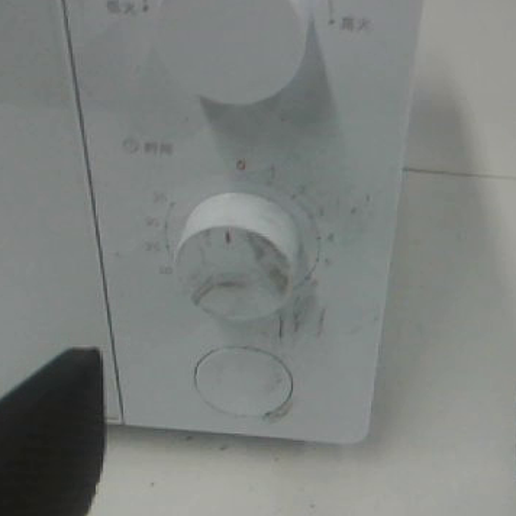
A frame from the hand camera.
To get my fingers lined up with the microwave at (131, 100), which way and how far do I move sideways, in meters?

0.050 m to the left.

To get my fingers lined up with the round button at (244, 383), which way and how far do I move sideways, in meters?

0.023 m to the left.

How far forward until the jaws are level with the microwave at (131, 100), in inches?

4.0 in.

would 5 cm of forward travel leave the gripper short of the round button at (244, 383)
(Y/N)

Y.

